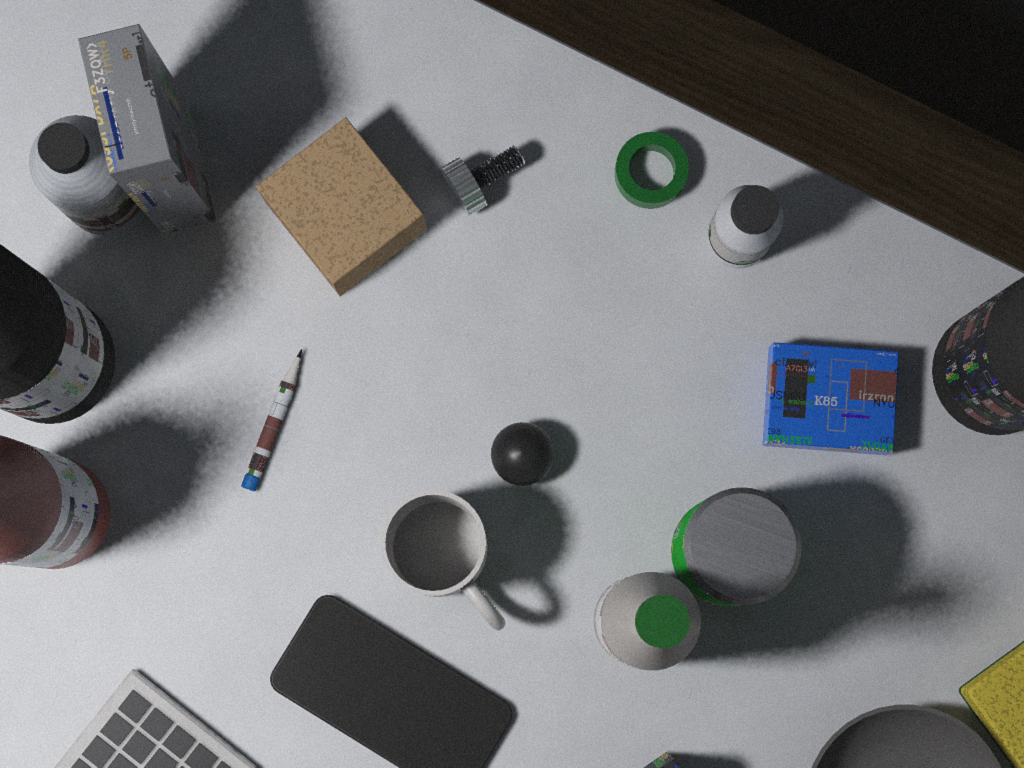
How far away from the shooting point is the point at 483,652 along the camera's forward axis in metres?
1.363

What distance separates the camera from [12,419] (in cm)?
138.0

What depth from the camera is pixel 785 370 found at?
1.356 metres

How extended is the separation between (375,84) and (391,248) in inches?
4.92

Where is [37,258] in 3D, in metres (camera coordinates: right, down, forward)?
(-0.328, -0.087, 1.393)

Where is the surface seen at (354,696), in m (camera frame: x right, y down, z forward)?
(-0.106, 0.210, 1.351)

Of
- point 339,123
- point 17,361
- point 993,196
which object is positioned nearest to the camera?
point 17,361

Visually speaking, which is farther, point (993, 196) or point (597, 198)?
point (993, 196)

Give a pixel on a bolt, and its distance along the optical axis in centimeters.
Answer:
[478, 177], 137.4 centimeters

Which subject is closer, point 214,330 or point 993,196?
point 214,330

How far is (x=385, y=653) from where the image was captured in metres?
1.354

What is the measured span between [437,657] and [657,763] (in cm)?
16.4

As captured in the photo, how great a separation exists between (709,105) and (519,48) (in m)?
0.923

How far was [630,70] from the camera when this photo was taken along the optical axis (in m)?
2.307

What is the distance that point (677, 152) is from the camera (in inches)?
54.44

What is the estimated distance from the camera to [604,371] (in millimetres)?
1385

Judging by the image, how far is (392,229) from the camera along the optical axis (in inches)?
52.72

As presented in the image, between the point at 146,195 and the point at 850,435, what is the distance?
0.490 m
